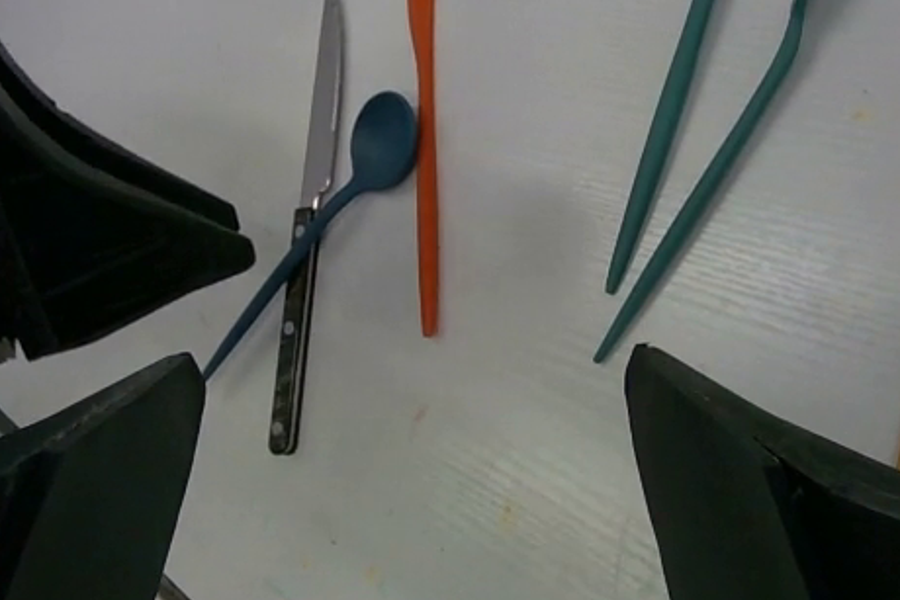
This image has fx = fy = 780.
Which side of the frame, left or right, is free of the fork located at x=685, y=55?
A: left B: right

A

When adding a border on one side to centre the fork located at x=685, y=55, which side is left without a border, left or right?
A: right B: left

B

